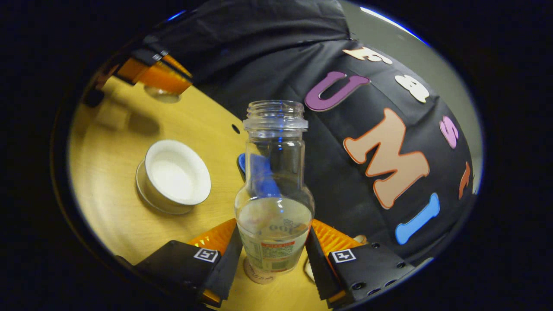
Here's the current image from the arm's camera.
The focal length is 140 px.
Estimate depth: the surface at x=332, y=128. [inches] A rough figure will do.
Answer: approx. 21 inches
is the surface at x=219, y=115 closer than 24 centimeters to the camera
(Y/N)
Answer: N
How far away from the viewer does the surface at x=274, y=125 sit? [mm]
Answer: approx. 80 millimeters
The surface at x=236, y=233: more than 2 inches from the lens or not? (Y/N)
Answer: Y
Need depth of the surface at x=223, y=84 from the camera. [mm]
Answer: approx. 698 millimeters
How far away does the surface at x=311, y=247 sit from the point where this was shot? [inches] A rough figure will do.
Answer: approx. 4 inches
